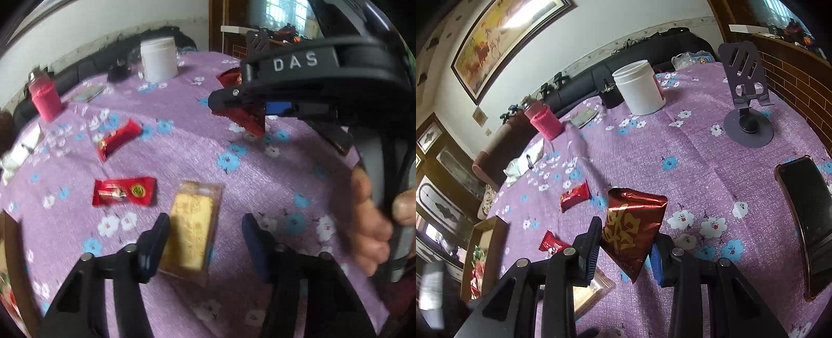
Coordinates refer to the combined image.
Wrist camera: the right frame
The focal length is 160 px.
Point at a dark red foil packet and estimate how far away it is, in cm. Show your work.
Location: (631, 229)
Edges: (602, 229), (654, 240)
Size in the image = √((654 − 602)² + (240 − 229)²) = 53 px
Real size ≈ 3.2 cm
Distance = focal length × real size ÷ size in the image = 160 × 3.2 ÷ 53 = 9.7 cm
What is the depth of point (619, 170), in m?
0.246
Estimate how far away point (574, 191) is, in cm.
24.3
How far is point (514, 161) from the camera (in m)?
0.547
